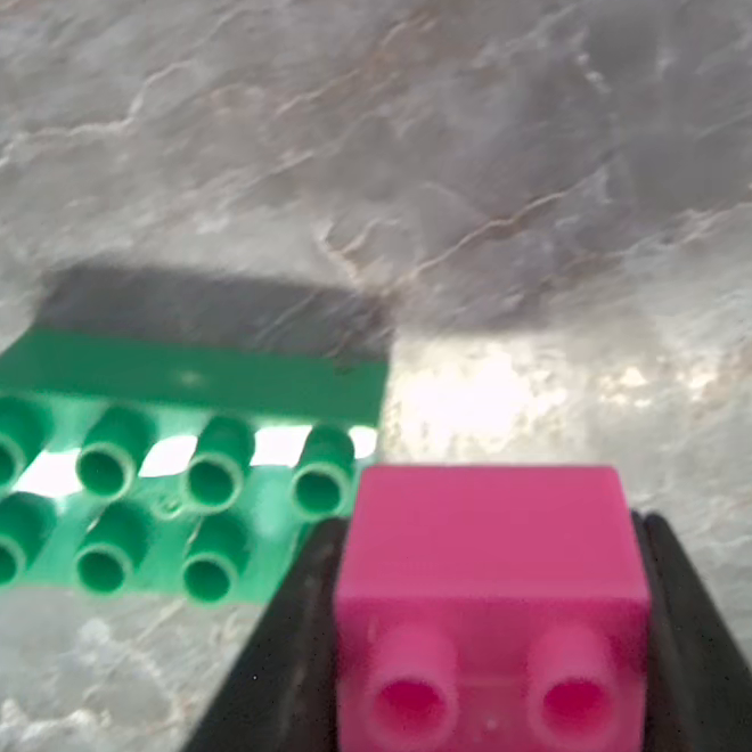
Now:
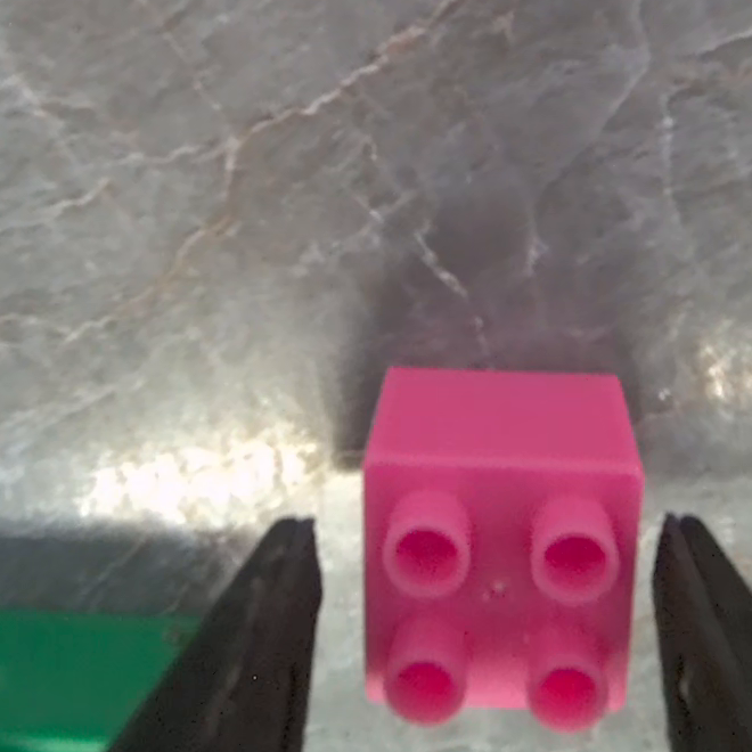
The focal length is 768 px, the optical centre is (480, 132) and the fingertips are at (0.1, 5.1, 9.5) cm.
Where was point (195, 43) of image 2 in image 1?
out of view
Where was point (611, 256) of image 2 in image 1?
[723, 69]
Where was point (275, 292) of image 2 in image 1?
[456, 80]
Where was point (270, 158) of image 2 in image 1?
out of view
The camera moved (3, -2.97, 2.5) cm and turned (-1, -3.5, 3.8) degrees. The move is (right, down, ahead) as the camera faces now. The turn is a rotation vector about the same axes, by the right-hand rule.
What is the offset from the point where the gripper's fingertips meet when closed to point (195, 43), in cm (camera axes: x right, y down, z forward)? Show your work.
In image 1: out of view, so can't triangulate
Estimated depth ≈ 9.4 cm
Right of the camera = (x - centre x) · depth / focal length = (195 - 480) · 9.4 / 768 = -3.5 cm
Down from the camera = (y - centre y) · depth / focal length = (43 - 132) · 9.4 / 768 = -1.1 cm
From the fingertips = (right, down, depth) - fingertips = (-3.5, -1.1, 9.4) - (0.1, 5.1, 9.5) = (-3.6, -6.2, -0.1) cm
Between the fingers? no
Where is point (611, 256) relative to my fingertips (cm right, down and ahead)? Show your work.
In image 1: (723, 69)
Lens distortion: small
Corrected for the turn = (723, 69) rotated by (1, 3.5, -3.8) degrees = (771, 36)
Shift in y = 36 - 256 = -220 px
Pixels from centre = 36 - 132 = -96 px
Depth = (focal length · move down - pixels from centre · move ahead) / shift = (768 · (-2.97) - (-96) · 2.5) / (-220) = (-2280.96 - (-240)) / (-220) = -2040.96 / (-220) = 9.3 cm
Right of the camera = (x - centre x) · depth / focal length = (611 - 480) · 9.3 / 768 = 1.6 cm
Down from the camera = (y - centre y) · depth / focal length = (256 - 132) · 9.3 / 768 = 1.5 cm
From the fingertips = (right, down, depth) - fingertips = (1.6, 1.5, 9.3) - (0.1, 5.1, 9.5) = (1.5, -3.6, -0.2) cm
Between the fingers? no
